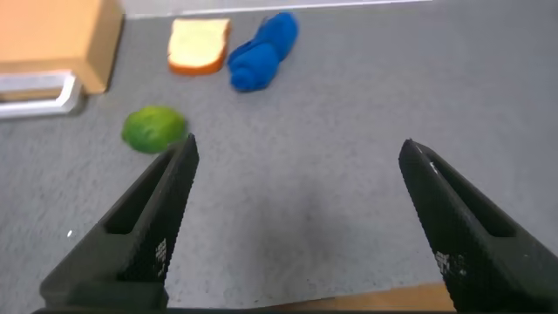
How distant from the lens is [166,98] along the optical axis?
1.562 ft

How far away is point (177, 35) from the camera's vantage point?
528 millimetres

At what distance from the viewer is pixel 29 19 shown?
17.91 inches

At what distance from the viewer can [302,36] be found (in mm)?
560

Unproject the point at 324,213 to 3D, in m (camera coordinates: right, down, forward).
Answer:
(0.064, 0.071, 0.379)

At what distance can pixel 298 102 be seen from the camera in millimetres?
474

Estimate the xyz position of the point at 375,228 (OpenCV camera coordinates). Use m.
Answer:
(0.129, 0.089, 0.369)

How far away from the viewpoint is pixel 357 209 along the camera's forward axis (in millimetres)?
382

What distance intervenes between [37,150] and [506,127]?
736 millimetres

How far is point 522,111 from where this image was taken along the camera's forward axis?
470 mm

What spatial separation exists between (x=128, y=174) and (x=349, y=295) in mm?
338

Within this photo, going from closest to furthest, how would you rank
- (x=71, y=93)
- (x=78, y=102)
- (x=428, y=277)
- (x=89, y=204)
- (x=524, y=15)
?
(x=428, y=277) < (x=89, y=204) < (x=71, y=93) < (x=78, y=102) < (x=524, y=15)

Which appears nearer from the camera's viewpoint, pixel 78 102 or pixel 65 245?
pixel 65 245

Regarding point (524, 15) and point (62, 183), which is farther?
point (524, 15)

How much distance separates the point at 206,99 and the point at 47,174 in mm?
256

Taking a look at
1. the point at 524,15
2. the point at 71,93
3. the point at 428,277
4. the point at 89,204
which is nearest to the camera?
the point at 428,277

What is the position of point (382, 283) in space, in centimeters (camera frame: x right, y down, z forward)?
(12.6, 14.8, 33.6)

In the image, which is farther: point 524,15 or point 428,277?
point 524,15

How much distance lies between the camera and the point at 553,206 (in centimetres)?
38.7

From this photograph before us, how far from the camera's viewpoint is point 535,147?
434mm

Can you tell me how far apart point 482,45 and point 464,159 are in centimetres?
28.5

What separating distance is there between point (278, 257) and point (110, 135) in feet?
1.048

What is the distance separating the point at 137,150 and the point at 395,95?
0.423 m
